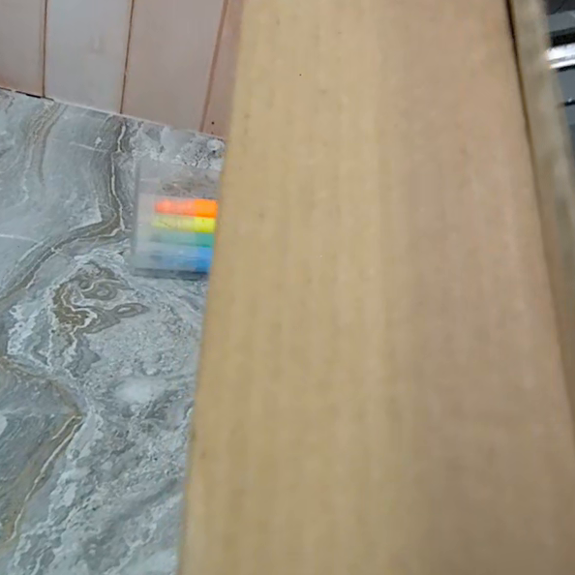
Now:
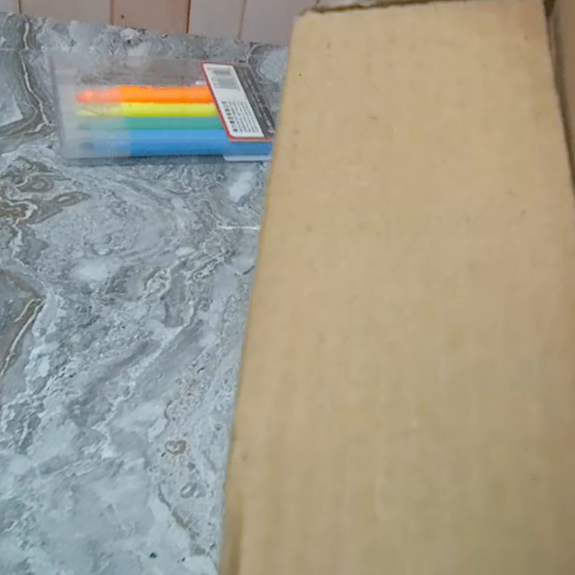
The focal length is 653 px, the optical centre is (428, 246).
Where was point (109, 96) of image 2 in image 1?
[185, 208]
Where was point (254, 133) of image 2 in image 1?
hidden
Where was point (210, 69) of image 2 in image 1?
hidden
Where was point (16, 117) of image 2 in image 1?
[96, 219]
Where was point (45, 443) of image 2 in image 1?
out of view
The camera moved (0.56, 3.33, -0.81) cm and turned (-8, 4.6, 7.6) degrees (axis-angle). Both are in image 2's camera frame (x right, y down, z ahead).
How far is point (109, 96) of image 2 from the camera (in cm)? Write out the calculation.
Same point in image 1: (185, 208)
Lens distortion: small, but non-square pixels can throw off triangulation
Estimated depth ≈ 42.2 cm
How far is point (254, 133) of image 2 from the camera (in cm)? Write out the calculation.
Same point in image 1: hidden, so can't triangulate
Estimated depth ≈ 44.6 cm
